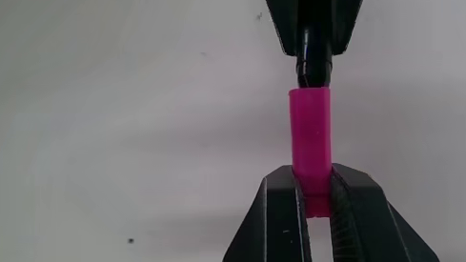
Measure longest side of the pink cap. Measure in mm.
Approx. 31 millimeters

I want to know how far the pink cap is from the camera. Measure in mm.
Approx. 91 millimeters

